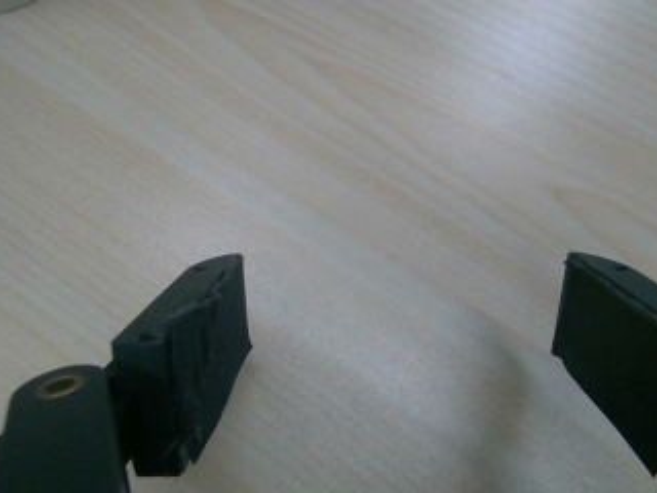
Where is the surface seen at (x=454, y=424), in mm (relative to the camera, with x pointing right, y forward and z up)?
(31, 106, -43)

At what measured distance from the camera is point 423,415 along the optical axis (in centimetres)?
10.7

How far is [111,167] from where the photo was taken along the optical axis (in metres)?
0.13

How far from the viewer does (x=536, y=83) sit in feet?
0.52

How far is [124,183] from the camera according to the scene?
13.2cm

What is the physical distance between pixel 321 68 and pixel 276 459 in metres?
0.12

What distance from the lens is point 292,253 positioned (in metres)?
0.12

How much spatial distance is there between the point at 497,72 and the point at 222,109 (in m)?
0.10

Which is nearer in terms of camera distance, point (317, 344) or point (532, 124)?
point (317, 344)

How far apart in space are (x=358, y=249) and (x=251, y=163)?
0.140ft

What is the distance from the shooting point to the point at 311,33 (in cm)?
16.5

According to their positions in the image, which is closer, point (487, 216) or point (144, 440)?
point (144, 440)

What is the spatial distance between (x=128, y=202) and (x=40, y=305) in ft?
0.11

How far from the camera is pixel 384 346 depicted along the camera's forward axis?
0.11 meters

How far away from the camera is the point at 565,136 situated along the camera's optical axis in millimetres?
148

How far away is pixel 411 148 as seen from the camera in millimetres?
142

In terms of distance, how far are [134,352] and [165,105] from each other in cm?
10.5

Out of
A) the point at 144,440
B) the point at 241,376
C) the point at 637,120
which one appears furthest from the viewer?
the point at 637,120

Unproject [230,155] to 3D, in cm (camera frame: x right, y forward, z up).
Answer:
(-2.9, 13.8, 2.8)

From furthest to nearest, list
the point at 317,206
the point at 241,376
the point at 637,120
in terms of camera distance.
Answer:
the point at 637,120, the point at 317,206, the point at 241,376

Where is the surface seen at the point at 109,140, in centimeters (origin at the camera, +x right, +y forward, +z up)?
(-6.5, 13.9, 3.2)

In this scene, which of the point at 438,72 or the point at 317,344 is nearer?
the point at 317,344

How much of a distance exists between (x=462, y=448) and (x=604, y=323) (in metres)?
0.05
